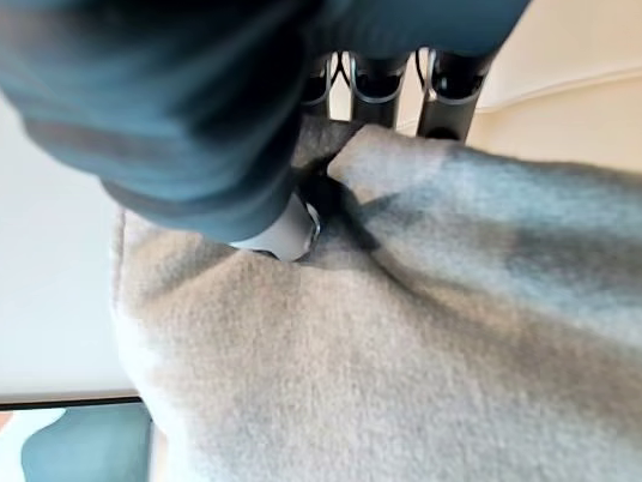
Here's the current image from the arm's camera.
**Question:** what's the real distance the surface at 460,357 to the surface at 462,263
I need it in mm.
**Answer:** 23

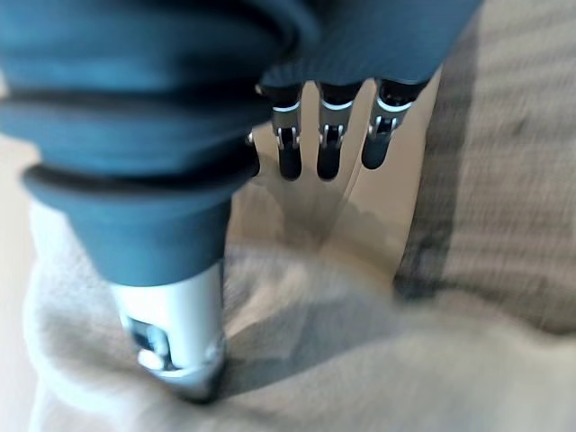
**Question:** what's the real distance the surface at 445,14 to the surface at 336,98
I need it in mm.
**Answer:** 68

